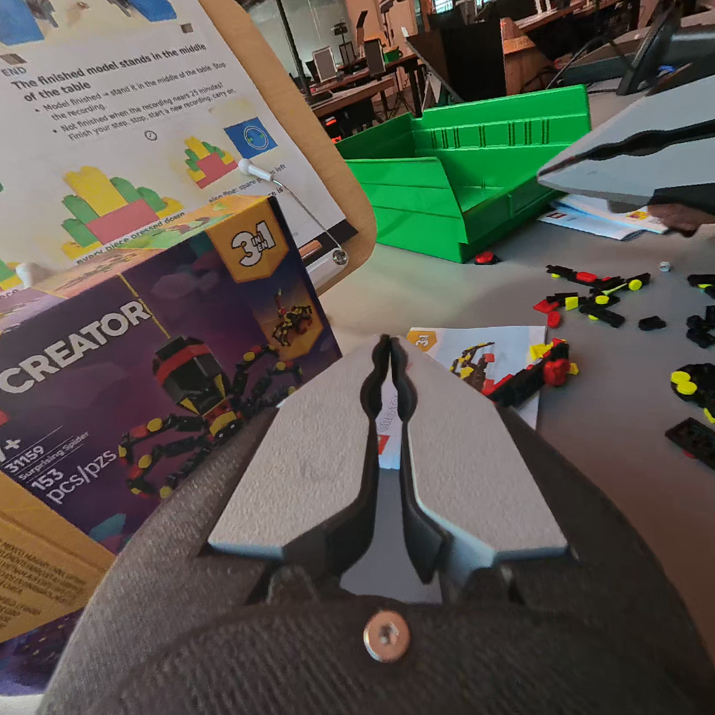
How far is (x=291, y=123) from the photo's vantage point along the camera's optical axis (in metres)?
0.31

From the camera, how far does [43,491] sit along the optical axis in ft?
0.49

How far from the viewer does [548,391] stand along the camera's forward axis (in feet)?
0.71

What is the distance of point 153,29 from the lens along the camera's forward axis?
27.0cm

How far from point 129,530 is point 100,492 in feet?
0.08

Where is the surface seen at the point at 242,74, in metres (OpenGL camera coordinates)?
(-0.080, 0.207, -0.295)

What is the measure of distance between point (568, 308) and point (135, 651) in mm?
296

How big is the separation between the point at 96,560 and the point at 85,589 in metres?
0.01

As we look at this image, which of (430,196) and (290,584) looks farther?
(430,196)

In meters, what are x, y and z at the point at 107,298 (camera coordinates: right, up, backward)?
(-0.090, 0.022, -0.150)

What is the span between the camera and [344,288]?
0.41 meters

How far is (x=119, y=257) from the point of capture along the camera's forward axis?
0.17m

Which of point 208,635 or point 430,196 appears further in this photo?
point 430,196

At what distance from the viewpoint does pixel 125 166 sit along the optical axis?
24.8 cm

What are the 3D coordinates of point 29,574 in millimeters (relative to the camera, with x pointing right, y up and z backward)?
(-123, -83, -153)

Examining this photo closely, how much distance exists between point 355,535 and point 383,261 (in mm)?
391

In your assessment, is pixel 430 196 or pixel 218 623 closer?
pixel 218 623

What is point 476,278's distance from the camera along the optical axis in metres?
0.34

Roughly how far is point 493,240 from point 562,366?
0.722 ft

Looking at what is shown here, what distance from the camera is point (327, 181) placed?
0.32m

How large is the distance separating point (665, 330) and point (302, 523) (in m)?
0.26
